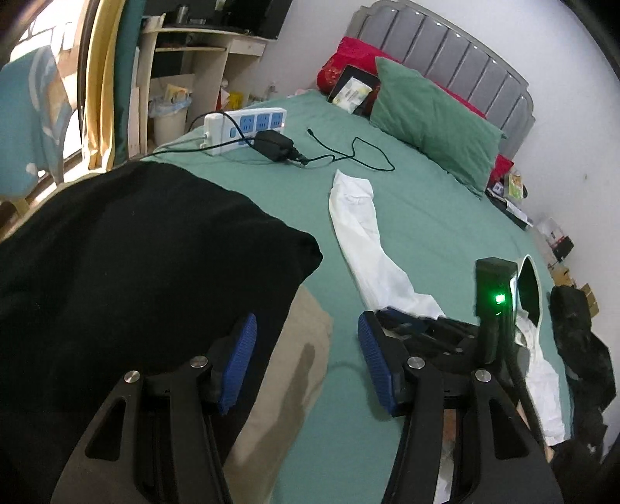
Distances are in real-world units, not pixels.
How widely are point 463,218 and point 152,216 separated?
2.346 feet

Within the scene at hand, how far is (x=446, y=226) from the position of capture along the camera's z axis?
48.8 cm

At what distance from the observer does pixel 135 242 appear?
112mm

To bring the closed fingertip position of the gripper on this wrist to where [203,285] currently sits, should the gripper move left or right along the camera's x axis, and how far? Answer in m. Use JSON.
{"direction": "left", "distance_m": 0.052}

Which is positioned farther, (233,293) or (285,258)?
(285,258)

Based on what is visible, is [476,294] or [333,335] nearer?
[476,294]

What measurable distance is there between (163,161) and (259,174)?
0.159 meters

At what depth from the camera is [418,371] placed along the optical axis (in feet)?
0.225

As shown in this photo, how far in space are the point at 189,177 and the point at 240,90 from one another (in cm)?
164.0

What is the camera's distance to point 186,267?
110 millimetres

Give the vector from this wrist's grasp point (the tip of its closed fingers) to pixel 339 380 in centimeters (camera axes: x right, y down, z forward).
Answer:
(2.9, 8.2, 6.4)

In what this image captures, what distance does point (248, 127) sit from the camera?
1.250 ft

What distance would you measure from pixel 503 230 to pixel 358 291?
2.838 feet

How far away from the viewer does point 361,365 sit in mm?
212

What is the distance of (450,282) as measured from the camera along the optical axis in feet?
1.149

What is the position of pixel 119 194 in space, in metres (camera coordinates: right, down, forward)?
(-0.150, -0.047, 0.143)

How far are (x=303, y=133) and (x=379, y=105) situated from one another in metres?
0.590

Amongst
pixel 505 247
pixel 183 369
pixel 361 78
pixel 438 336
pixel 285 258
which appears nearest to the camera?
pixel 183 369

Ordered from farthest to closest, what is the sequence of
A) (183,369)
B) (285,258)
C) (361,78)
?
1. (361,78)
2. (285,258)
3. (183,369)

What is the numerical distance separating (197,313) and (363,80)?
120.6 cm

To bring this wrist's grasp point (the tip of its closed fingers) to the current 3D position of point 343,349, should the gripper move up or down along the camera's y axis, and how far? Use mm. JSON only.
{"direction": "down", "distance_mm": 59}

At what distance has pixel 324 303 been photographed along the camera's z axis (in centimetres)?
24.7

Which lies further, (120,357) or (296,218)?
(296,218)

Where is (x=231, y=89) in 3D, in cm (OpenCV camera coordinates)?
(-53.5, -115.1, 134.4)

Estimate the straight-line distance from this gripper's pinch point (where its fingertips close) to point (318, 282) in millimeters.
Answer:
134

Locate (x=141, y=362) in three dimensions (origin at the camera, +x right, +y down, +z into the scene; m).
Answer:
(-0.076, 0.050, 0.081)

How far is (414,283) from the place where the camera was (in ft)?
1.040
